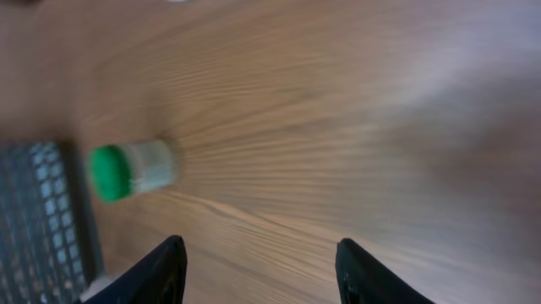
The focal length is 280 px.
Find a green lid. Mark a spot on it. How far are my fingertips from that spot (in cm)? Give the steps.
Where the fingertips would meet: pixel (267, 251), depth: about 9.5 cm
Green lid: pixel (110, 165), depth: about 30.3 cm
Ahead = object depth - fingertip depth = 30.3 - 9.5 = 20.8 cm
Right of the fingertips: about -17.5 cm
Down from the fingertips: about -1.8 cm
Distance = sqrt(ahead^2 + right^2 + down^2) = sqrt(20.8^2 + (-17.5)^2 + (-1.8)^2) = 27.2 cm
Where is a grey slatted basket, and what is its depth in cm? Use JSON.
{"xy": [51, 263], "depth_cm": 54.9}
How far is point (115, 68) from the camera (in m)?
0.405
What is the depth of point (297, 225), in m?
0.255
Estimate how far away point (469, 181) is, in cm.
16.5
